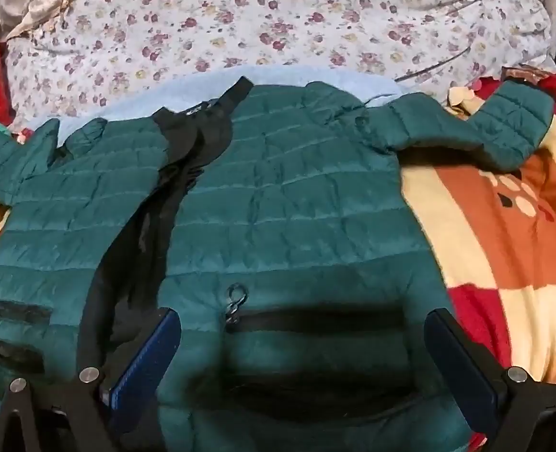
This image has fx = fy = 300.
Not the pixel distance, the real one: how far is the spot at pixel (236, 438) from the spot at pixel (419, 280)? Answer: Looks like 5.8in.
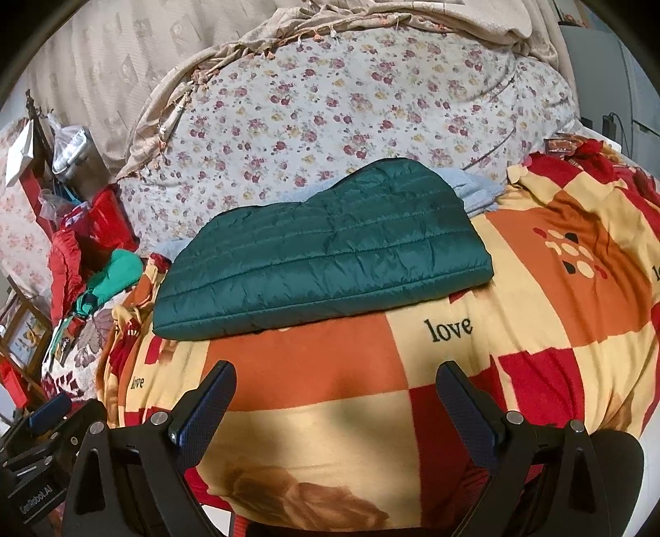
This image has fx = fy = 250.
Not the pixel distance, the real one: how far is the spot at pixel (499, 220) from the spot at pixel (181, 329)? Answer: Looks like 20.9in.
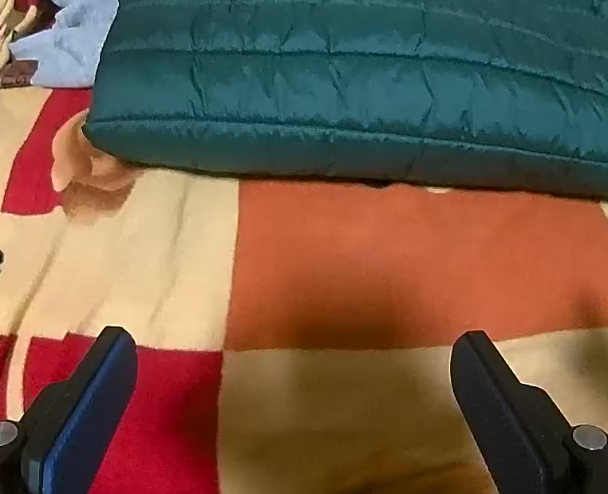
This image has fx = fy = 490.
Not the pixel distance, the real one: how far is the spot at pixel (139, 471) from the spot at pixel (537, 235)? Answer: Looks like 10.2in.
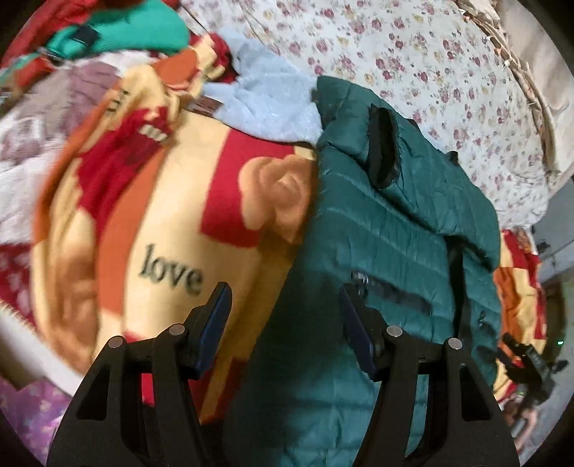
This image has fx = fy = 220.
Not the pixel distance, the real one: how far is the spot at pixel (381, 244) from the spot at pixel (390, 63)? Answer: Looks like 16.6in.
